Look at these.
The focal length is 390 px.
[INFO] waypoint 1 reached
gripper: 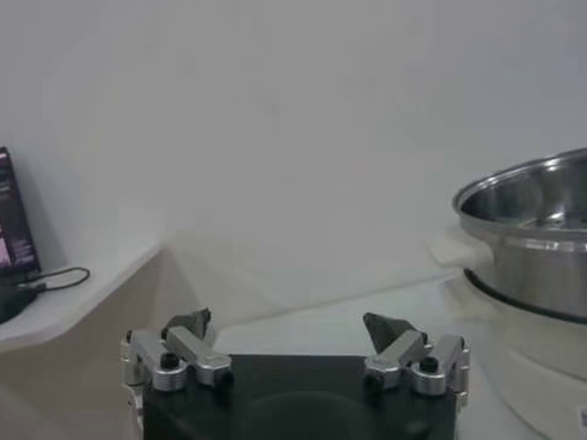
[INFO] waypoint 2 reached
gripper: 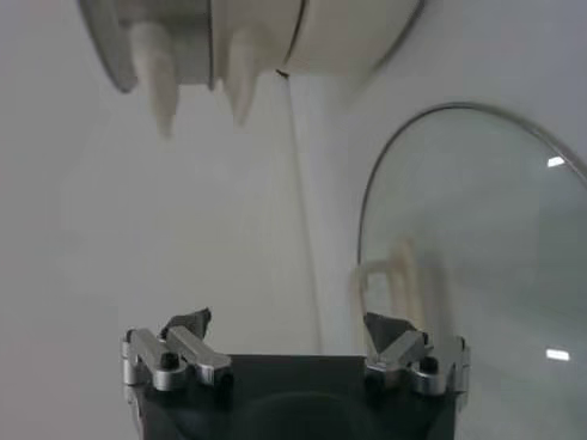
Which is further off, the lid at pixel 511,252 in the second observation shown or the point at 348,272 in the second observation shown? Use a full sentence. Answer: Between the lid at pixel 511,252 in the second observation shown and the point at 348,272 in the second observation shown, the object deeper in the scene is the point at 348,272 in the second observation shown.
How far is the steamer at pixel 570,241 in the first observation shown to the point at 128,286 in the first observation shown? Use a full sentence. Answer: In the real scene, the steamer at pixel 570,241 in the first observation shown and the point at 128,286 in the first observation shown are separated by 0.749m, point to point.
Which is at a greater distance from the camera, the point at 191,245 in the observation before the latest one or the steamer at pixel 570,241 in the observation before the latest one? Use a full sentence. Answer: When the point at 191,245 in the observation before the latest one and the steamer at pixel 570,241 in the observation before the latest one are compared by camera distance, the farther is the point at 191,245 in the observation before the latest one.
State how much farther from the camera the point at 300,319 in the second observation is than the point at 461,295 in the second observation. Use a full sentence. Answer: The extra depth of the point at 300,319 in the second observation over the point at 461,295 in the second observation is 0.327m.
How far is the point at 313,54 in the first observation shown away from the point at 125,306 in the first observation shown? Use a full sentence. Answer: In the real scene, the point at 313,54 in the first observation shown and the point at 125,306 in the first observation shown are separated by 0.620m, point to point.
